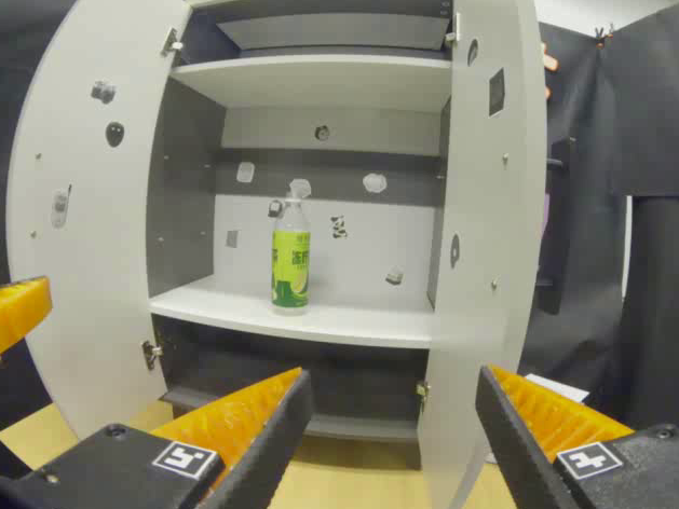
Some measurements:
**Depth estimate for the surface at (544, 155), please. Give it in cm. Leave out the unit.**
17.6

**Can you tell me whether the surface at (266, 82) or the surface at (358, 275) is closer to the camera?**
surface at (266, 82)

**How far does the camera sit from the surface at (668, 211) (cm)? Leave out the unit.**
59.2

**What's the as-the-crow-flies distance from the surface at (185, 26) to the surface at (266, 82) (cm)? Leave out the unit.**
20.5

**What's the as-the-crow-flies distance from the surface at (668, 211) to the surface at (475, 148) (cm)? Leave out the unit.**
78.4

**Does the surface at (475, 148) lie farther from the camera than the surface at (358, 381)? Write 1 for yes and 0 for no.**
0

